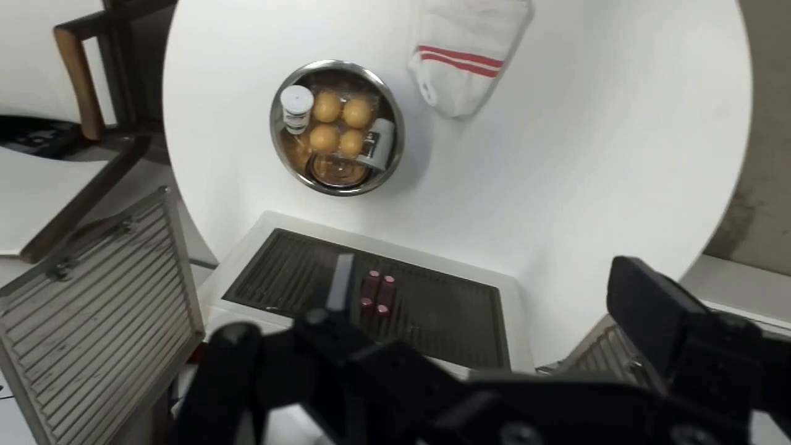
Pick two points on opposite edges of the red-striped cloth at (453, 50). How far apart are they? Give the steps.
Actual span ≈ 13.2 cm
Opposite edges: (417, 42), (509, 63)
Apparent span = √((509 − 417)² + (63 − 42)²) = 94 px
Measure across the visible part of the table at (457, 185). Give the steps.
Actual span ≈ 90.0 cm
Opposite edges: (178, 185), (735, 185)
Apparent span = 735 − 178 = 557 px
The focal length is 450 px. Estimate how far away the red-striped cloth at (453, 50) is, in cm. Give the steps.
Depth = focal length × actual span / apparent span = 450 × 13.2 / 94 = 63.2 cm
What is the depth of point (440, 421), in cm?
7.9
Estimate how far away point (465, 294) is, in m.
0.73
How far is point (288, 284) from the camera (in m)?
0.65
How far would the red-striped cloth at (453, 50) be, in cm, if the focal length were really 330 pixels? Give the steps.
Depth = focal length × actual span / apparent span = 330 × 13.2 / 94 = 46.3 cm
